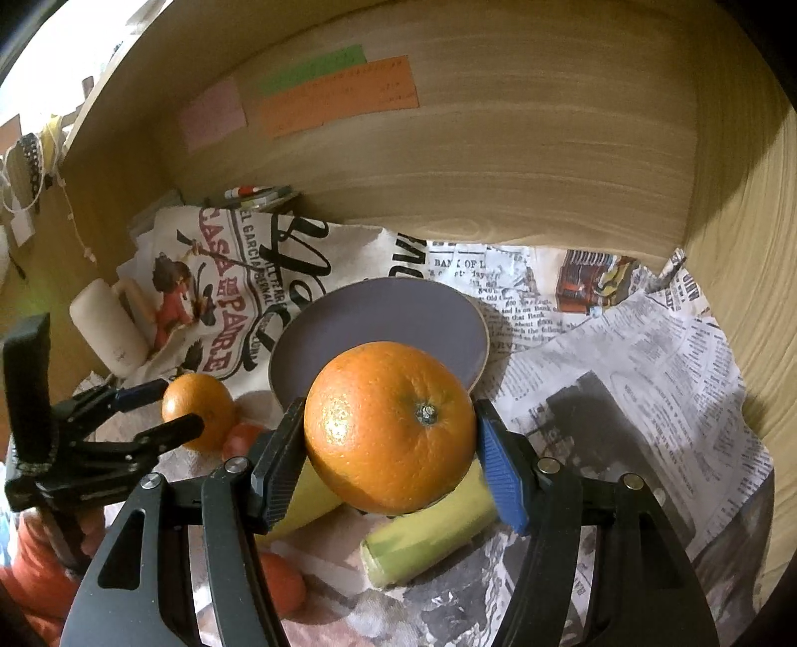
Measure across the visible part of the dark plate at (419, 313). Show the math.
Physical size ≈ 19.5 cm
Opposite edges: (274, 348), (486, 328)
Size in the image = √((486 - 274)² + (348 - 328)²) = 213 px
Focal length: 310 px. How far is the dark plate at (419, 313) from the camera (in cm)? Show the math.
Depth = focal length · physical size / size in the image = 310 · 19.5 / 213 = 28.4 cm
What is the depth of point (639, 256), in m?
0.265
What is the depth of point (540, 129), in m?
0.230
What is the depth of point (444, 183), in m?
0.313
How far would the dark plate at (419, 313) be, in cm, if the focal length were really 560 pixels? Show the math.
Depth = focal length · physical size / size in the image = 560 · 19.5 / 213 = 51.3 cm
